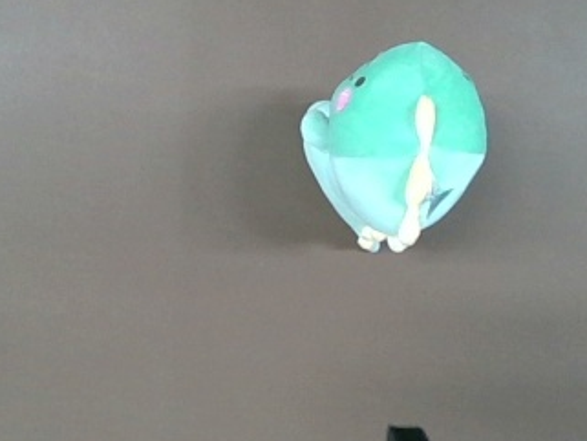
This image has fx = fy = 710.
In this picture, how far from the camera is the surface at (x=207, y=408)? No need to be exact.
That's 64 cm.
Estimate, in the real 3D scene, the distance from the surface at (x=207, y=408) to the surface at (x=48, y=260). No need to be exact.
About 20 cm apart.
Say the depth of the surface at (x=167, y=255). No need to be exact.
Close to 63 cm.
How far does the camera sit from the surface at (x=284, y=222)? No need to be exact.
The camera is 63 cm from the surface at (x=284, y=222).
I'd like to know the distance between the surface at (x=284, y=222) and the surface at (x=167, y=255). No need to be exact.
roughly 11 cm
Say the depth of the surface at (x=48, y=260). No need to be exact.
Maybe 62 cm.
